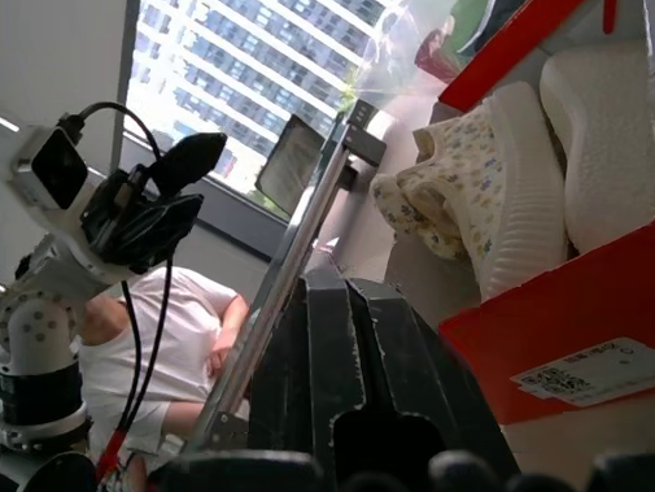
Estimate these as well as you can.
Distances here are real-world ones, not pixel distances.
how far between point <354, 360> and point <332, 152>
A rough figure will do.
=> About 706 mm
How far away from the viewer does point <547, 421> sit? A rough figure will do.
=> About 229 mm
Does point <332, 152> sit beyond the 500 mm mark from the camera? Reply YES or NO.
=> YES
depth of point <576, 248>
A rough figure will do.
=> About 200 mm
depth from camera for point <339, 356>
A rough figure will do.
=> About 68 mm
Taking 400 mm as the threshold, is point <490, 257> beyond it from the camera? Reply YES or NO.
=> NO
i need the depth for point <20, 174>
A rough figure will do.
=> About 348 mm
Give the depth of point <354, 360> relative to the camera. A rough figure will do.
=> About 67 mm
